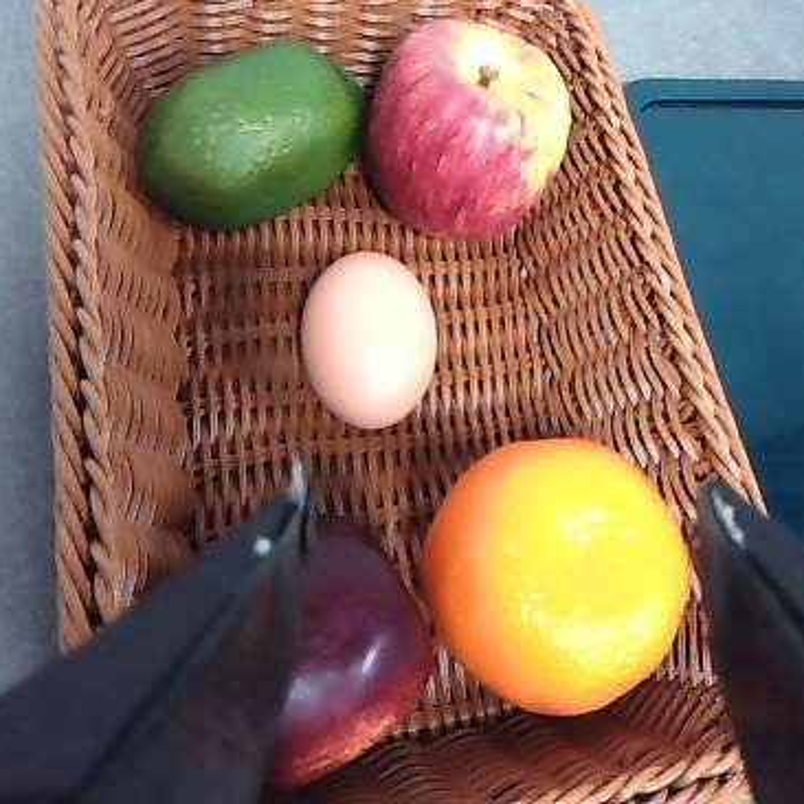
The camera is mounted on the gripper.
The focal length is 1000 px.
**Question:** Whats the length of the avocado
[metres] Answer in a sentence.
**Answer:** The estimate for the length of the avocado is 0.079 metres.

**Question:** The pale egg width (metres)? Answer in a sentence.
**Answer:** The pale egg measures 0.044 metres across.

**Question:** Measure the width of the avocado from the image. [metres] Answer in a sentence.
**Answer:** The avocado is roughly 0.054 metres across.

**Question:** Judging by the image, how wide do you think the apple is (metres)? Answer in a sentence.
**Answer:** From the image, the width of the apple is estimated at 0.069 metres.

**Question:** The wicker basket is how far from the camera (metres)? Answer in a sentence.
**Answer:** The wicker basket lies at roughly 0.274 metres from the camera.

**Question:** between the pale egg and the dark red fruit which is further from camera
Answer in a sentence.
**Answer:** For the pale egg versus the dark red fruit, the deeper object is the pale egg.

